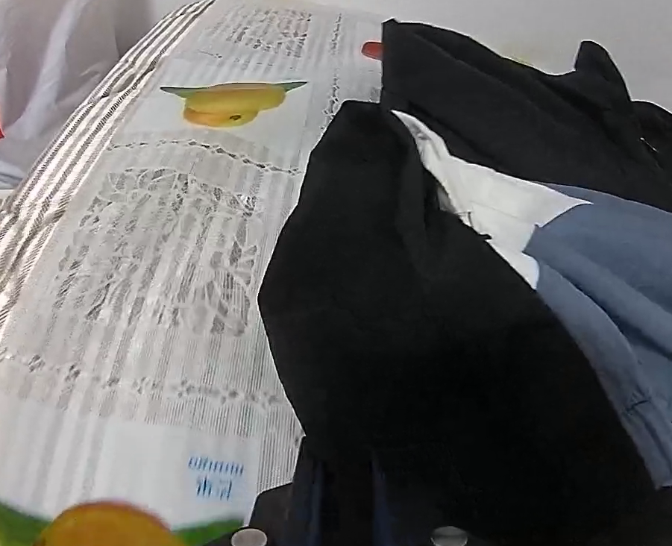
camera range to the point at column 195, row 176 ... 19.5 centimetres
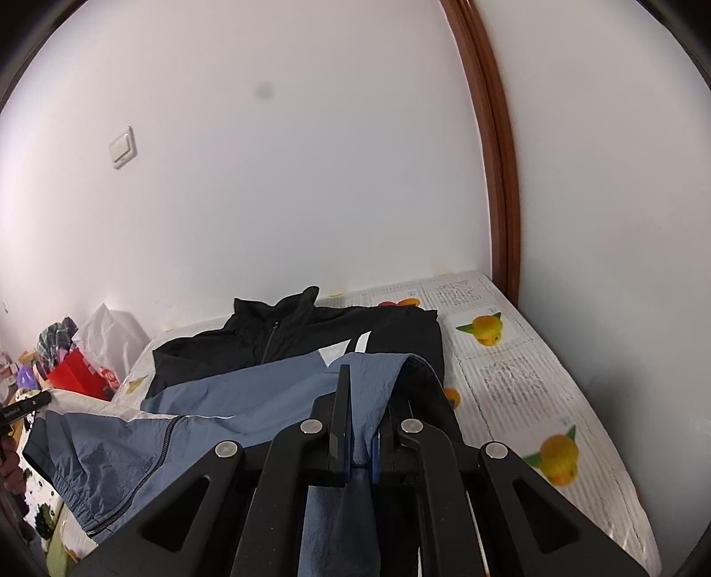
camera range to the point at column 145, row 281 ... 57.8 centimetres
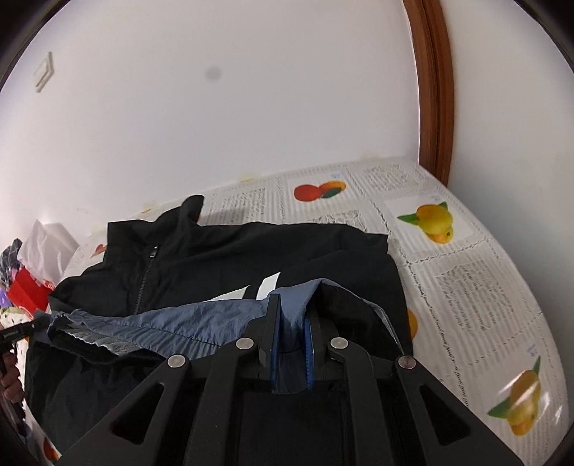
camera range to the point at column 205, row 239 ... 24.5 centimetres
